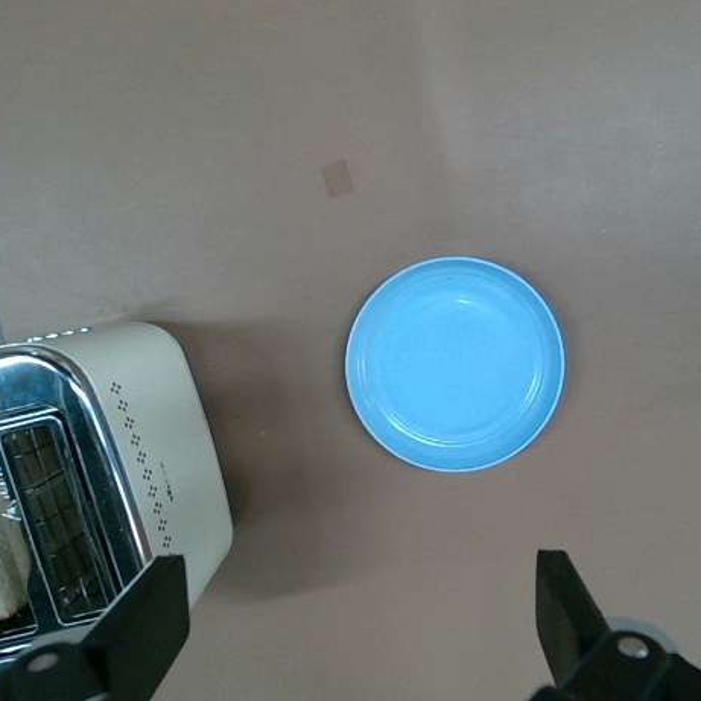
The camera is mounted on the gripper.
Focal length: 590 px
Judging by the camera image, is 'the gripper is not to the right of the toaster' false or true? -> false
Do you agree or disagree: the gripper isn't to the left of the toaster in the wrist camera image. -> agree
